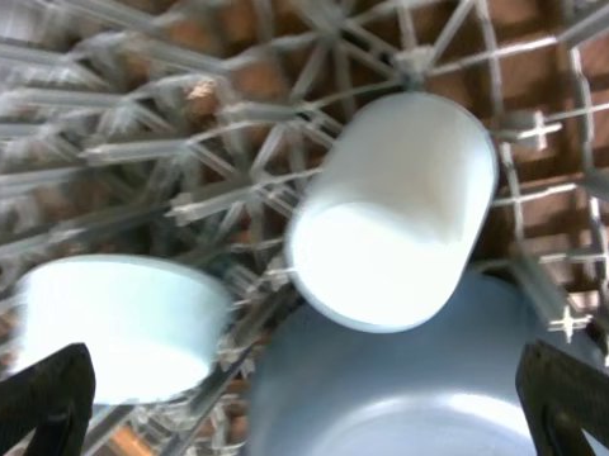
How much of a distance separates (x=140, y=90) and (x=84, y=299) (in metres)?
0.145

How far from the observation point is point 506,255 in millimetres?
240

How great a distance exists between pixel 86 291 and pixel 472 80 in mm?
230

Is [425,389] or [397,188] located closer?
[397,188]

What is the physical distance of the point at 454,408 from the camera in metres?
0.163

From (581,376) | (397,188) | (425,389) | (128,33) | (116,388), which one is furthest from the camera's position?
(128,33)

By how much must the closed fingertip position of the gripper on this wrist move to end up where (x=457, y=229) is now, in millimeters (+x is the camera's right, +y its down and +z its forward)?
(50, -34, 42)

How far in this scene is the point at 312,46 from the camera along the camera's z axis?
9.41 inches

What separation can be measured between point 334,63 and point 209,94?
83mm

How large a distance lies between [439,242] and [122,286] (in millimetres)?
154

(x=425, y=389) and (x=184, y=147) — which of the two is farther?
(x=184, y=147)

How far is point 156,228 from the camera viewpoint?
290mm

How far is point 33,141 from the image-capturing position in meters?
0.308

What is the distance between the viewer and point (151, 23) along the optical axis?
25.7 cm

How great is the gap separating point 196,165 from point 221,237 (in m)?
0.051

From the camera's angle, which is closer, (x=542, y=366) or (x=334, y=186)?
(x=542, y=366)

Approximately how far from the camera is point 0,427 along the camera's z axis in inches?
2.64

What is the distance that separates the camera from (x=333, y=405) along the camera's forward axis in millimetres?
180

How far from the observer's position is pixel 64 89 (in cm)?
27.9

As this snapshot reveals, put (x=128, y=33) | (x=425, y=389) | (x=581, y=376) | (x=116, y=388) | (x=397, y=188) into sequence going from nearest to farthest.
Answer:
(x=581, y=376) → (x=397, y=188) → (x=425, y=389) → (x=116, y=388) → (x=128, y=33)

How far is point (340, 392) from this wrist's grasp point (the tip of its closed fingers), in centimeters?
9.2

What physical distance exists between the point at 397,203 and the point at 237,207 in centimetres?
15.7

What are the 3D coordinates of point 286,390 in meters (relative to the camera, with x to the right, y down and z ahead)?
(-0.009, 0.079, 0.199)

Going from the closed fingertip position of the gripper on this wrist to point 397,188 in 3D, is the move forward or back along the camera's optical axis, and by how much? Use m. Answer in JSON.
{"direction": "forward", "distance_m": 0.040}

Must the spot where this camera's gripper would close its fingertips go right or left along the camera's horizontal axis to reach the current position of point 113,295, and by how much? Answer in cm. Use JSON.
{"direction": "left", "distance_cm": 9.4}

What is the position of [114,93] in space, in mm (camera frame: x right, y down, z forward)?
(-128, -91, 278)

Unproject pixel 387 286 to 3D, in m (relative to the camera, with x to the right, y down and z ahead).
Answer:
(0.029, 0.020, 0.143)
